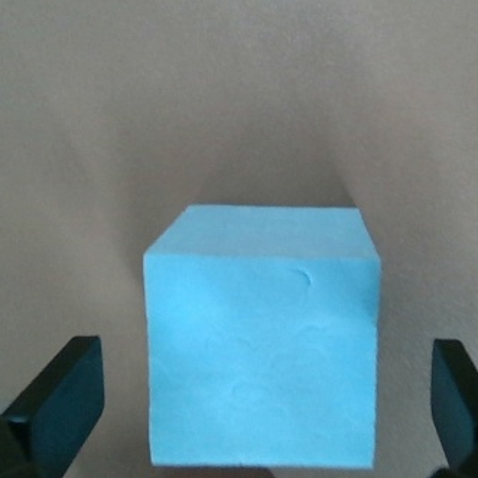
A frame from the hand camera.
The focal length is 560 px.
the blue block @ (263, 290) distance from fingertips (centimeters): 3.3
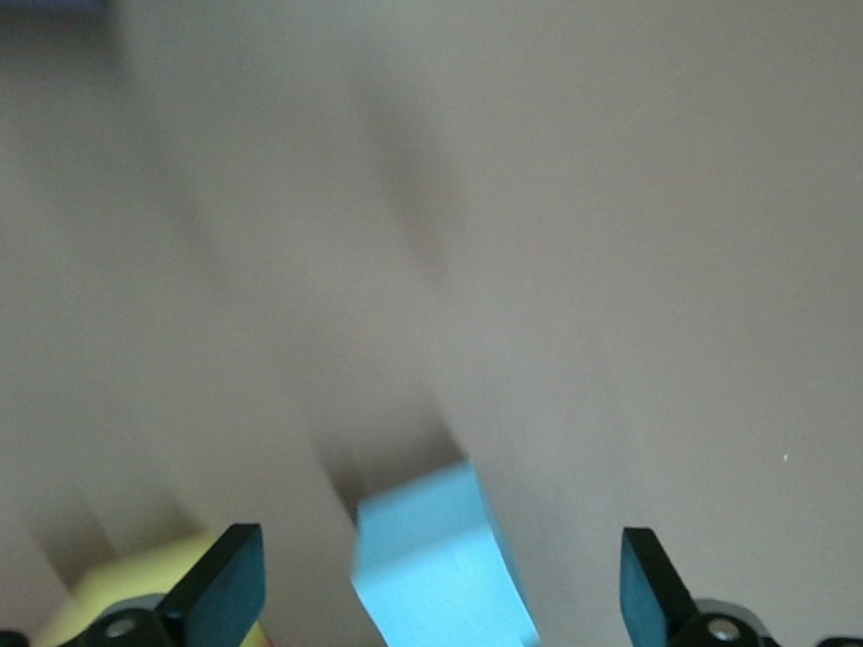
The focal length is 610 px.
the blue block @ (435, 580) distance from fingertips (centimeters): 8.7
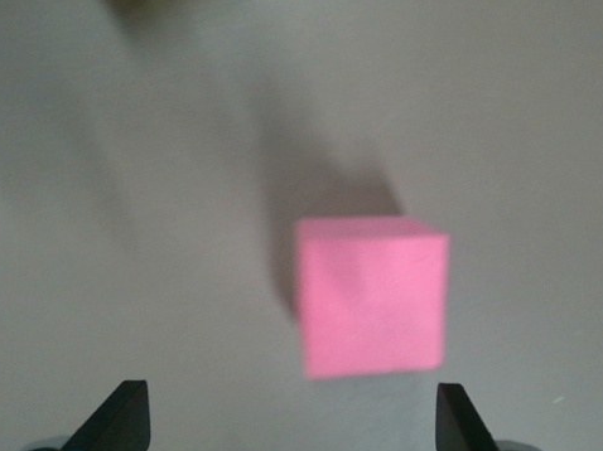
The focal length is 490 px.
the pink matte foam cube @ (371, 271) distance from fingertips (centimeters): 6.1
